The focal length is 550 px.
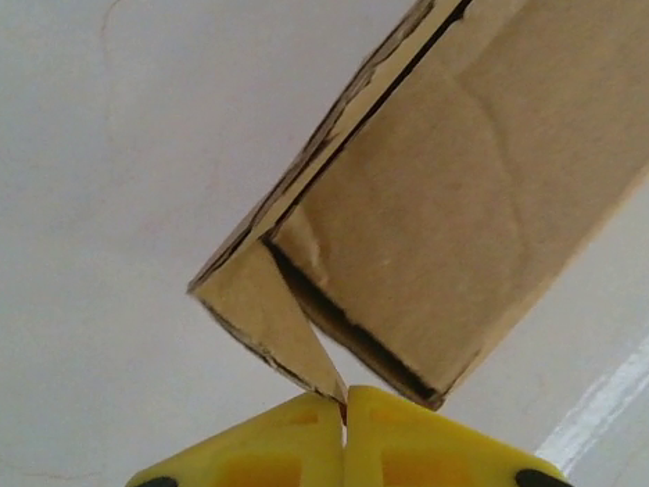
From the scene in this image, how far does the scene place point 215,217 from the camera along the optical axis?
11.48 inches

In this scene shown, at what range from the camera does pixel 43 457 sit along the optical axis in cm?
31.5

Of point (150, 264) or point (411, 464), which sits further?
point (150, 264)

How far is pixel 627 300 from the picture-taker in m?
0.251

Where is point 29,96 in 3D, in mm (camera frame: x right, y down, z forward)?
(-171, -85, 313)

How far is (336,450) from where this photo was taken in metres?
0.071

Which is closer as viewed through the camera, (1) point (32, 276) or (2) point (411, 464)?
(2) point (411, 464)

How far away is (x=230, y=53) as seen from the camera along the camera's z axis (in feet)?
0.946

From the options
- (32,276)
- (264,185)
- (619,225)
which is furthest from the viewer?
(32,276)

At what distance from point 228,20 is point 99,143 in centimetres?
10.0

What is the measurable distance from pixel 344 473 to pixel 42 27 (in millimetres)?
333

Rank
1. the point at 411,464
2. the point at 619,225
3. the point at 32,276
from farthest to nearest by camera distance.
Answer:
the point at 32,276 → the point at 619,225 → the point at 411,464

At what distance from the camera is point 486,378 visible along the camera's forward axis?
0.265 m

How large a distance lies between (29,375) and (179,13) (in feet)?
0.723

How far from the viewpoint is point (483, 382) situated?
265 mm

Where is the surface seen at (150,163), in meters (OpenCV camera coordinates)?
(-0.095, -0.044, 0.299)

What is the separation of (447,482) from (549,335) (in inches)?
8.14

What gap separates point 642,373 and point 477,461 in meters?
0.226

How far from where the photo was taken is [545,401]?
25.9 centimetres

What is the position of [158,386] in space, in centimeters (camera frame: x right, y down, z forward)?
(-8.9, 7.7, 30.0)

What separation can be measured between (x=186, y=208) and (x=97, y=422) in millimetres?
128

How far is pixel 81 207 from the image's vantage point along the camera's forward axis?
0.308m
